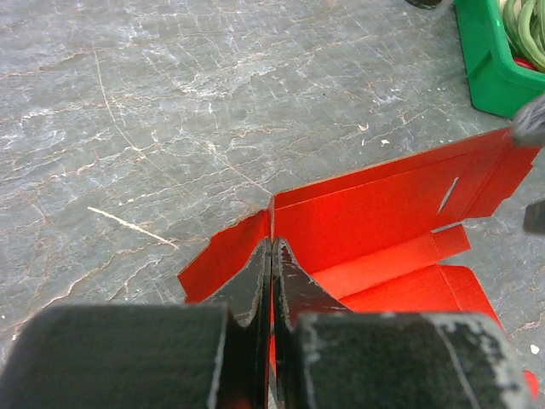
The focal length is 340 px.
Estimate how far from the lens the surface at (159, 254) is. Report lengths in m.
0.226 m
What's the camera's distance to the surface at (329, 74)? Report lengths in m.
0.343 m
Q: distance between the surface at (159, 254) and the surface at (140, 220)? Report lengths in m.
0.030 m
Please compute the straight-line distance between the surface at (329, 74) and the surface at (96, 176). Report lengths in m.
0.240 m
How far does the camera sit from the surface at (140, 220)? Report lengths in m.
0.235 m
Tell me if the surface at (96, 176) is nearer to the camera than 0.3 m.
Yep
